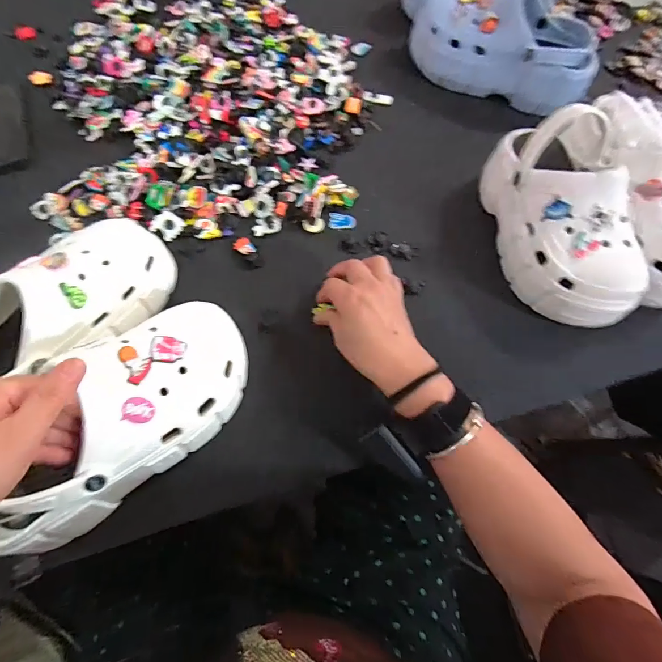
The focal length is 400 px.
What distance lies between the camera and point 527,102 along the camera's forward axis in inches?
23.95

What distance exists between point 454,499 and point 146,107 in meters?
0.62

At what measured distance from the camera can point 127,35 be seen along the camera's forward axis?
1.974ft

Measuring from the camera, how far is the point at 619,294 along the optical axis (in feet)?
1.37

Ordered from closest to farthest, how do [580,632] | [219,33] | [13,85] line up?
[580,632]
[13,85]
[219,33]

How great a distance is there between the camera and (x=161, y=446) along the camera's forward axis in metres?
0.32

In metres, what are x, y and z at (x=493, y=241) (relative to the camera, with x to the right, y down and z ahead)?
(0.196, -0.111, 0.508)

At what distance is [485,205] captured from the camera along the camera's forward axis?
0.52 meters

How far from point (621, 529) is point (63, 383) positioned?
3.401 ft

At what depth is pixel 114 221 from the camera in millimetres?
402

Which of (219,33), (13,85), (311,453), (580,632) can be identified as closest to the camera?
(580,632)

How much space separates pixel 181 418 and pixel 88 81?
53.7 centimetres

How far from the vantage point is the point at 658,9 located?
750mm

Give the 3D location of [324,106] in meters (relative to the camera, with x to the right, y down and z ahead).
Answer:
(-0.013, -0.322, 0.570)

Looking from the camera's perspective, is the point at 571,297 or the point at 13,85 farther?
the point at 13,85

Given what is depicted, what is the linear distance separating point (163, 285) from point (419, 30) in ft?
1.79

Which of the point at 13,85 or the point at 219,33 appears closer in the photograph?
the point at 13,85

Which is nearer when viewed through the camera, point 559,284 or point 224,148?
point 559,284

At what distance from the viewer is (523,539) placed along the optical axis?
0.34 metres

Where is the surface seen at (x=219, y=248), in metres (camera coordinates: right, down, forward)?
(-0.140, -0.102, 0.479)

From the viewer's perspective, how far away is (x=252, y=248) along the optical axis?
0.47 metres

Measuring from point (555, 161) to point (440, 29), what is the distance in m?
0.27

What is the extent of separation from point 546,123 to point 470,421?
0.32 meters
